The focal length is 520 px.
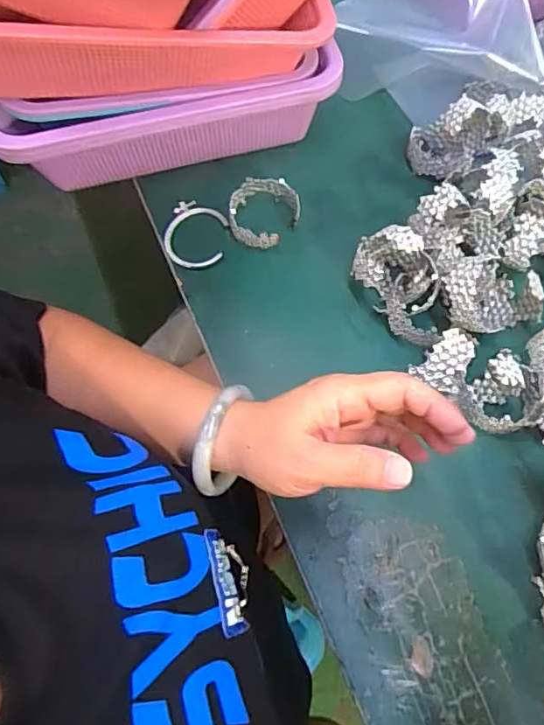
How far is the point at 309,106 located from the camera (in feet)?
1.442

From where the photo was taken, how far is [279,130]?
0.474m

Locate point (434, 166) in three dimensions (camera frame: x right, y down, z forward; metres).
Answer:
(0.155, -0.187, 0.472)

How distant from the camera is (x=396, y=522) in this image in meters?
0.369

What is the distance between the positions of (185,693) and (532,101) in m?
0.537

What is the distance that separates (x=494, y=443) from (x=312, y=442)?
7.45 inches

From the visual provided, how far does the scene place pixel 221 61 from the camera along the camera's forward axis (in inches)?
16.13

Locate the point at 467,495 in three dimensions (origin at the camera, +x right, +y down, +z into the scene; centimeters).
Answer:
(14.2, 9.5, 37.4)

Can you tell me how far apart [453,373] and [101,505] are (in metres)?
0.236

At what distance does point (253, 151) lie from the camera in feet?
1.654

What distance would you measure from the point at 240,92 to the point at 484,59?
0.834 ft

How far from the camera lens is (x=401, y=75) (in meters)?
0.551

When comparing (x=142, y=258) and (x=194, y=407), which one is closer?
(x=194, y=407)

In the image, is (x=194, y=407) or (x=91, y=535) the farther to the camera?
(x=194, y=407)

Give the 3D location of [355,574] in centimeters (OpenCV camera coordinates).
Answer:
(5.8, 14.2, 36.0)

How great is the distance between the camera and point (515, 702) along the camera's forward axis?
32.7cm

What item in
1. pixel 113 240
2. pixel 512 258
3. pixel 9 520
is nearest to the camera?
pixel 9 520

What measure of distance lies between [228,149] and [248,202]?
0.192 ft

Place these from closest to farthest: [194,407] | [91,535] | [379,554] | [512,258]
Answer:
[91,535]
[194,407]
[379,554]
[512,258]

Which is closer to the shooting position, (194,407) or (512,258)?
(194,407)

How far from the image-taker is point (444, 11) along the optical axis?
1.672 ft

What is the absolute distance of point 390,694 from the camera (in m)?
0.333

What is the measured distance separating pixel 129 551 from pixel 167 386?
0.114 metres
